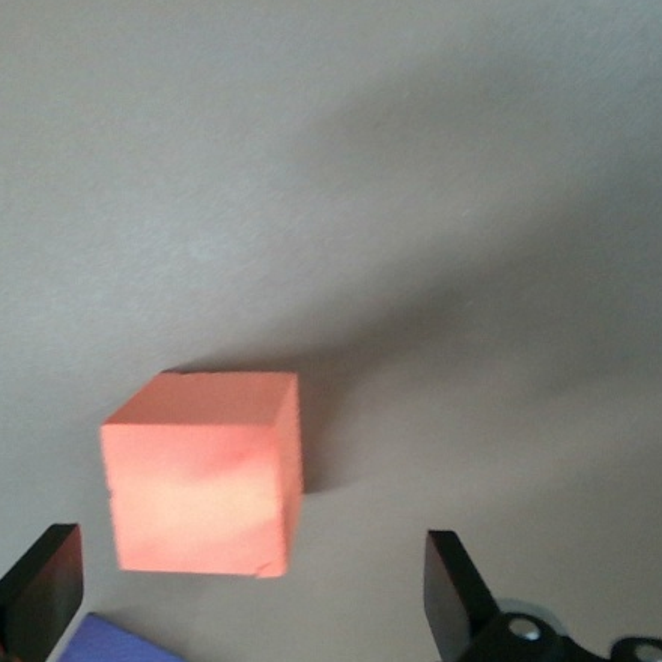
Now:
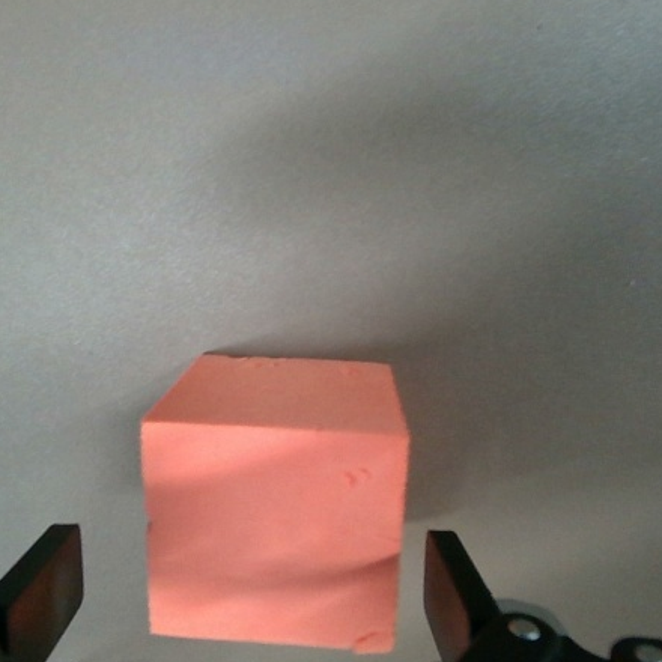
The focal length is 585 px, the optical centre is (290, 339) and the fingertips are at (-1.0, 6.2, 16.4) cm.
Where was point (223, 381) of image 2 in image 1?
[170, 392]
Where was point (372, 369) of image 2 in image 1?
[280, 378]
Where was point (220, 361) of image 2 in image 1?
[171, 377]
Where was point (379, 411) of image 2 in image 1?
[271, 409]
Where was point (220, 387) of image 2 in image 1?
[167, 397]
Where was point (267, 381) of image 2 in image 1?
[202, 391]
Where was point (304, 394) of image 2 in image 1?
[225, 400]
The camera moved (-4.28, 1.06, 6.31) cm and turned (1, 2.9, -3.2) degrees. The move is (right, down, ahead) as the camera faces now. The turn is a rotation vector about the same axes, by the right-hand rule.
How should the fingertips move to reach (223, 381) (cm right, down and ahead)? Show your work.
In image 1: (170, 392)
Lens distortion: small
With the camera's turn undone = (170, 392) rotated by (-1, -2.9, 3.2) degrees = (135, 395)
Parallax in x = 135 - 223 = -88 px
Pixels from centre = 135 - 290 = -155 px
Depth = (focal length * move right - pixels from centre * move ahead) / parallax = (585 * (-4.28) - (-155) * 6.31) / (-88) = (-2503.8 - (-978.05)) / (-88) = -1525.75 / (-88) = 17.3 cm
Right of the camera = (x - centre x) * depth / focal length = (223 - 290) * 17.3 / 585 = -2.0 cm
Down from the camera = (y - centre y) * depth / focal length = (381 - 339) * 17.3 / 585 = 1.2 cm
From the fingertips = (right, down, depth) - fingertips = (-2.0, 1.2, 17.3) - (-1.0, 6.2, 16.4) = (-1.0, -5.0, 0.9) cm
Between the fingers? no
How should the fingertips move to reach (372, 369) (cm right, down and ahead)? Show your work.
In image 1: (280, 378)
Lens distortion: small
With the camera's turn undone = (280, 378) rotated by (-1, -2.9, 3.2) degrees = (248, 387)
Parallax in x = 248 - 372 = -124 px
Pixels from centre = 248 - 290 = -42 px
Depth = (focal length * move right - pixels from centre * move ahead) / parallax = (585 * (-4.28) - (-42) * 6.31) / (-124) = (-2503.8 - (-265.02)) / (-124) = -2238.78 / (-124) = 18.1 cm
Right of the camera = (x - centre x) * depth / focal length = (372 - 290) * 18.1 / 585 = 2.5 cm
Down from the camera = (y - centre y) * depth / focal length = (369 - 339) * 18.1 / 585 = 0.9 cm
From the fingertips = (right, down, depth) - fingertips = (2.5, 0.9, 18.1) - (-1.0, 6.2, 16.4) = (3.5, -5.3, 1.7) cm
Between the fingers? no
